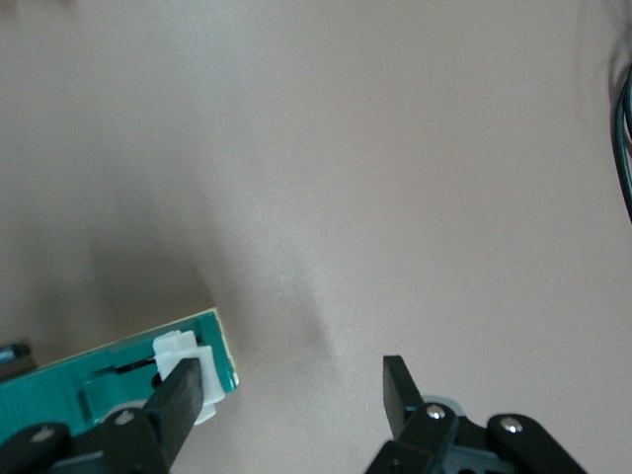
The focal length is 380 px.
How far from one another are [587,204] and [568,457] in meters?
0.265

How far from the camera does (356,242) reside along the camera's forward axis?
0.252 m

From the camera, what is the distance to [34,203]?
0.214 meters

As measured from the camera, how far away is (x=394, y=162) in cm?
26.2

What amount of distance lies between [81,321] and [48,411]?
0.050 m

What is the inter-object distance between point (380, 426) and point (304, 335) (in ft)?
0.255

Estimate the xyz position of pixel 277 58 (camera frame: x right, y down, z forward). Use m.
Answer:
(-0.027, -0.119, 0.252)

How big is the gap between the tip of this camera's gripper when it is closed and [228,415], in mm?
88

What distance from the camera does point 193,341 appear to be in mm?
176

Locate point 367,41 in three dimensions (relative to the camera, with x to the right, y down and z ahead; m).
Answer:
(0.035, -0.138, 0.266)

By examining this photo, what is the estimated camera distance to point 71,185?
219 mm

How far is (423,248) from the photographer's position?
0.261m

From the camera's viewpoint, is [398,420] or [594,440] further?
[594,440]

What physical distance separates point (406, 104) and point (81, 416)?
10.42 inches

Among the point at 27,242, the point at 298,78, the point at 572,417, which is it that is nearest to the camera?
the point at 27,242

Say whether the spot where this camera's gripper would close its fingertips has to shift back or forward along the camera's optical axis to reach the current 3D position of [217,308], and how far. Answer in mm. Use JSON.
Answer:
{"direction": "forward", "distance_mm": 66}

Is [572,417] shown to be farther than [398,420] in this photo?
Yes

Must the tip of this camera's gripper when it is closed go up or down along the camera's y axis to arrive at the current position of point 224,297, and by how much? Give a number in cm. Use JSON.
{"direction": "up", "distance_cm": 2.4}

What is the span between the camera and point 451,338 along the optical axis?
0.260 m

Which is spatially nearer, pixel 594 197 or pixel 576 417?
pixel 576 417

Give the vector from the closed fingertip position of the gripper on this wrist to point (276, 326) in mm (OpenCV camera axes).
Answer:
(-15, -5, 72)

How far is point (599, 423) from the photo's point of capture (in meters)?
0.279

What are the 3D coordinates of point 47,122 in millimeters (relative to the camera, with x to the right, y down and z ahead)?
(-157, -67, 219)

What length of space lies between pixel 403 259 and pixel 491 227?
0.238 ft

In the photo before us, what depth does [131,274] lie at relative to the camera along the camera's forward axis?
0.221m

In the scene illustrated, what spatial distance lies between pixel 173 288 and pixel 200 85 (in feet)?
0.419

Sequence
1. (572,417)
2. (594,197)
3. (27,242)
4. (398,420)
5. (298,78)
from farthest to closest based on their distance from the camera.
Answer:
(594,197) > (572,417) > (298,78) > (27,242) > (398,420)
